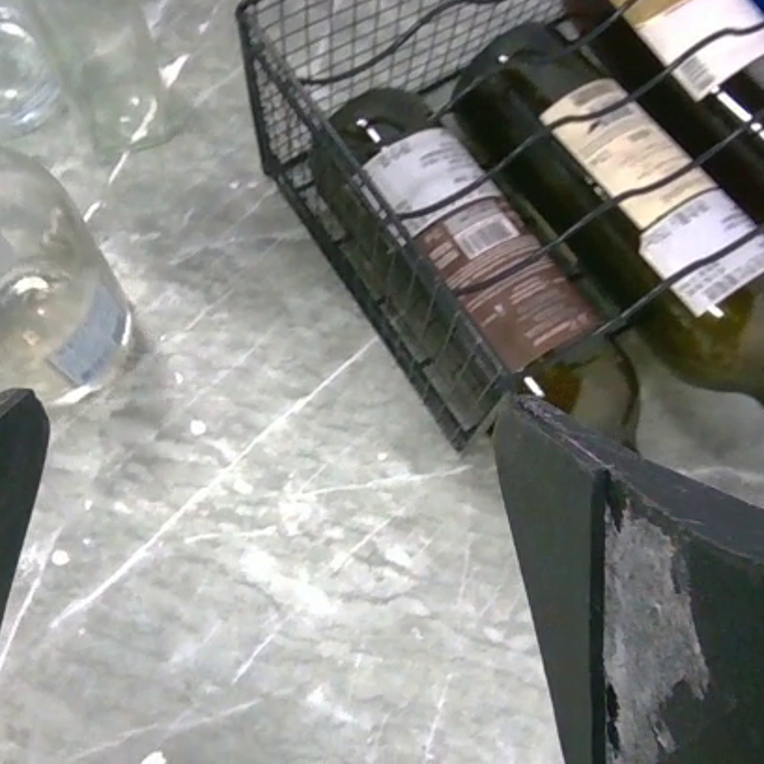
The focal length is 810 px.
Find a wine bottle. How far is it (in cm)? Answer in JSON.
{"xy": [729, 325], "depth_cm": 36.7}
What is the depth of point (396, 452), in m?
0.42
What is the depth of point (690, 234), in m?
0.37
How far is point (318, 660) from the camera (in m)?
0.39
